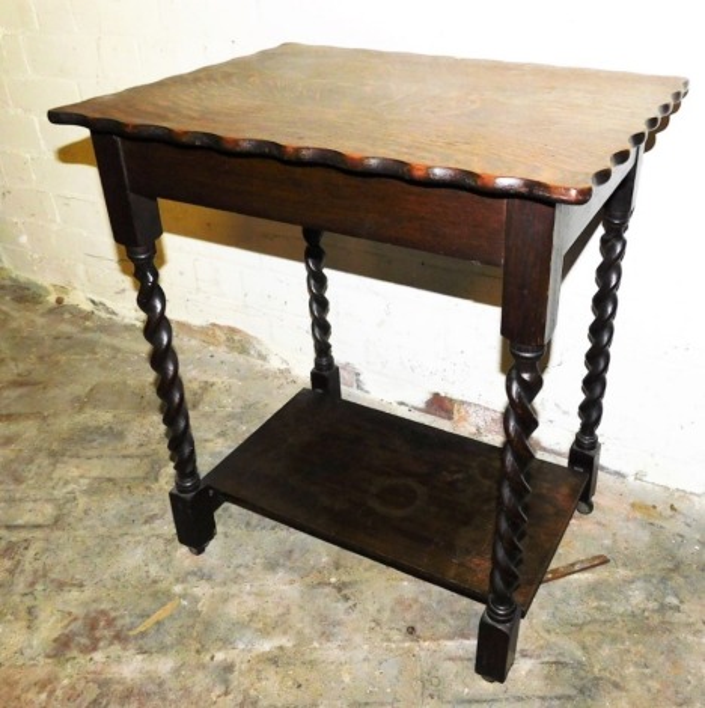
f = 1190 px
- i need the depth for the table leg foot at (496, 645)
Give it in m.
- Looks like 1.729 m.
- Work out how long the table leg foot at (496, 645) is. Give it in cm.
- Estimated 11.4 cm.
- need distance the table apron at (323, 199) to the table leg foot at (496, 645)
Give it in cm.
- Around 70.1 cm.
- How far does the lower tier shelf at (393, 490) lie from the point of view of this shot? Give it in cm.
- 198.9 cm or so.
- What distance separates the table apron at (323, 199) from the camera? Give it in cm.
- Close to 152.3 cm.
